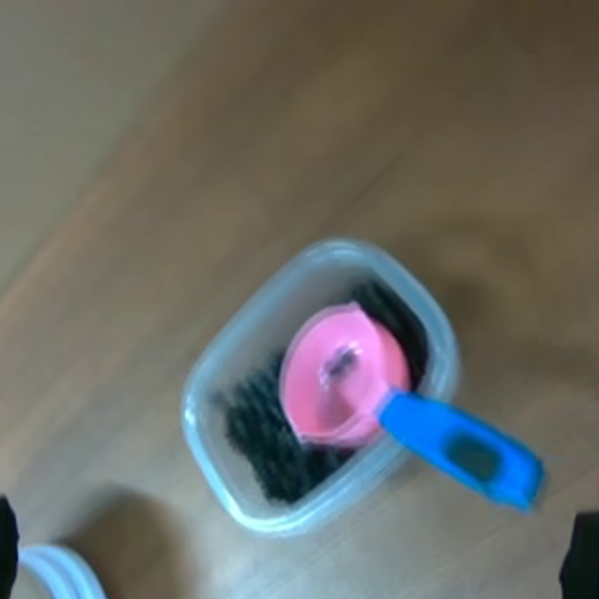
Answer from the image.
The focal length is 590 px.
Query: Would denying that the pink scoop located at [344, 369] is to the right of the blue scoop handle located at [443, 434] be a mistake?
Result: no
Query: If you read the photo like a line of English text, does the blue scoop handle located at [443, 434] come before or after the middle?
Result: after
